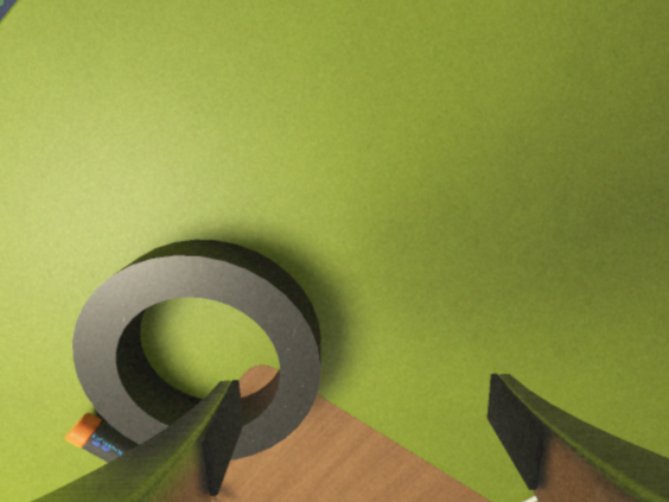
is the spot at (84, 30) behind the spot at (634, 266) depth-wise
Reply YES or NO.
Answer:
NO.
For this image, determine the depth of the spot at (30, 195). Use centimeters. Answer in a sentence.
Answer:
It's 16.8 cm away.
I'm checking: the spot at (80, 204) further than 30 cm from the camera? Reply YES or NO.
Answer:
NO.
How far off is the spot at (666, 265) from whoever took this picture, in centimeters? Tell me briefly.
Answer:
Approximately 18.6 cm.
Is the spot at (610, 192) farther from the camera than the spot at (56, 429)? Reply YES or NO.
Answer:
NO.
